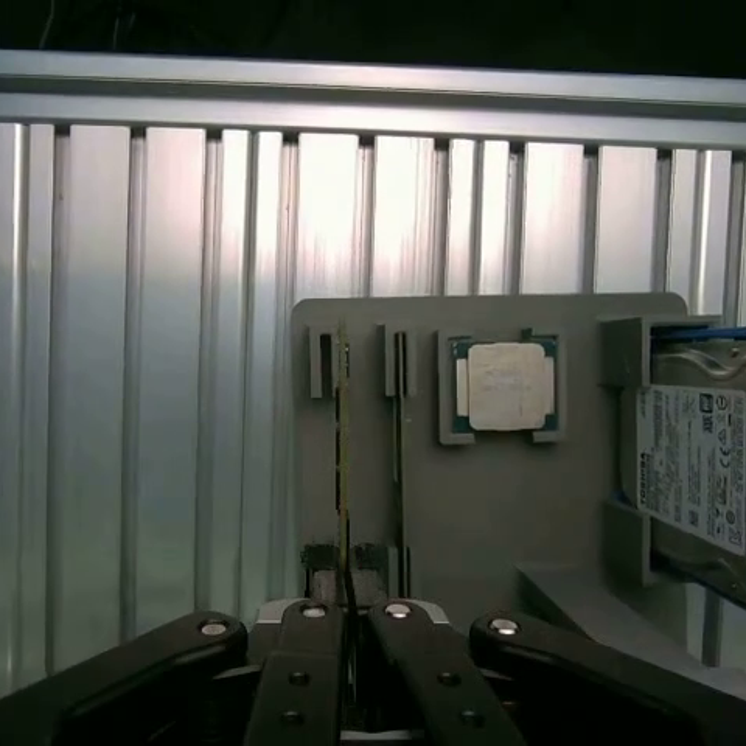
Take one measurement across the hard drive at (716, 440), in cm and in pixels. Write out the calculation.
Real span ≈ 10.4 cm
Endpoints: (716, 331), (716, 589)
Span in the image = 589 - 331 = 258 px
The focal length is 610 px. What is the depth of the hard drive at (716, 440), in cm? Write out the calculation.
Depth = focal length · real span / span in the image = 610 · 10.4 / 258 = 24.6 cm
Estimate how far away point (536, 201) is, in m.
0.323
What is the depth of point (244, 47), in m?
1.103
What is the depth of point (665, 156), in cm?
32.7
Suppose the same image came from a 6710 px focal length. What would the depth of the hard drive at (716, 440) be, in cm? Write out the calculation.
Depth = focal length · real span / span in the image = 6710 · 10.4 / 258 = 270.5 cm
